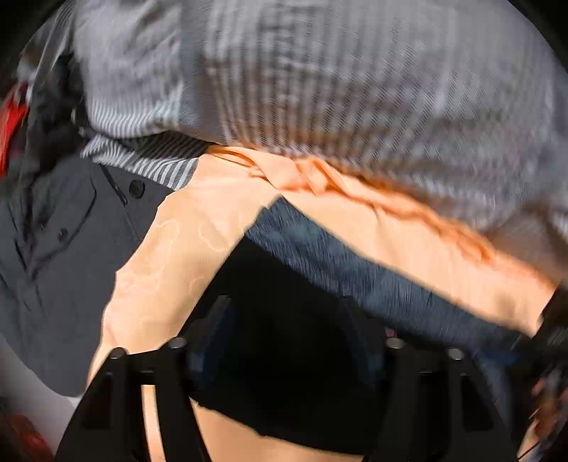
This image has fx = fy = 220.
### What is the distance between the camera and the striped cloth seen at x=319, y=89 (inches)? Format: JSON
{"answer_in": 6.0}

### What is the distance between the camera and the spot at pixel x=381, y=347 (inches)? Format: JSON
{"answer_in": 2.8}

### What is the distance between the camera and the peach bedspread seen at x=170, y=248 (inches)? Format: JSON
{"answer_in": 7.8}

